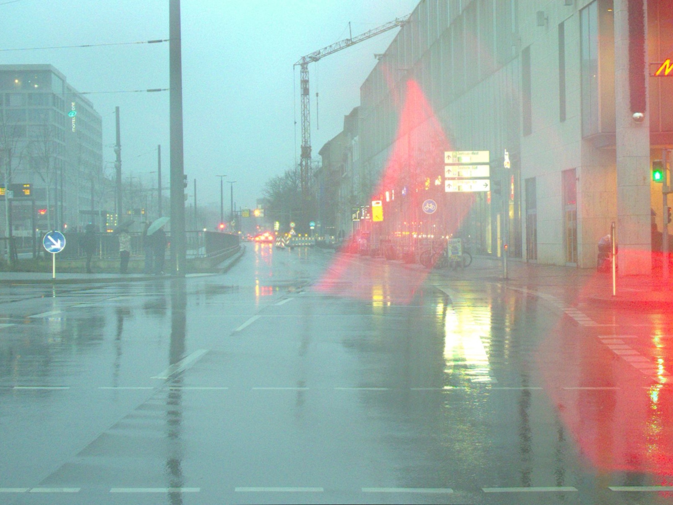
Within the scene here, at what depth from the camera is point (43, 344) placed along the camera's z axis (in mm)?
39148

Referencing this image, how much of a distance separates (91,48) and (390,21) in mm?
19699

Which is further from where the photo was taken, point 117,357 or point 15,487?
point 117,357

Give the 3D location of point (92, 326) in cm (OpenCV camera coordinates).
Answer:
(-668, 200, 3950)

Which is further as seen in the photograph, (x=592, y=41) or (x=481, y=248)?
(x=481, y=248)

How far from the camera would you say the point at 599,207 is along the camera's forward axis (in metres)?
50.8

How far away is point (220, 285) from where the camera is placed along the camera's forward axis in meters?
53.0

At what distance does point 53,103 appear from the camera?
39.2 meters

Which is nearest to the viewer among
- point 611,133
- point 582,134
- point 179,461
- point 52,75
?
point 179,461

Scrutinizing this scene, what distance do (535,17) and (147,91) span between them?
26.5 metres

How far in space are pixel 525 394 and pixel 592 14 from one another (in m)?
14.9

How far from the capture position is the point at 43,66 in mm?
39104

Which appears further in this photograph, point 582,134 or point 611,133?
point 582,134

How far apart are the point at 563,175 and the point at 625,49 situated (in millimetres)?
11111

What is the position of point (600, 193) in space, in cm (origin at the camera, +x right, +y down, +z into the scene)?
(930, -207, 5079)

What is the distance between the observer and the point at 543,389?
56.2m

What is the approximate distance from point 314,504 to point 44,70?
33008 mm

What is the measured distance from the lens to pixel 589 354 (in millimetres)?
51107

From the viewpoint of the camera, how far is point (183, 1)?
149 feet

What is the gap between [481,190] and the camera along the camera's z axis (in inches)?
2233

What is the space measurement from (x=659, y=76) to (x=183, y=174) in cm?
1522

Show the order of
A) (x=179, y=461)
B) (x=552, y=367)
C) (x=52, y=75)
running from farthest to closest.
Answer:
(x=552, y=367), (x=52, y=75), (x=179, y=461)

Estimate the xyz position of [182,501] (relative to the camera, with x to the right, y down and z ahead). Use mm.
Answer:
(-824, 1325, 7739)
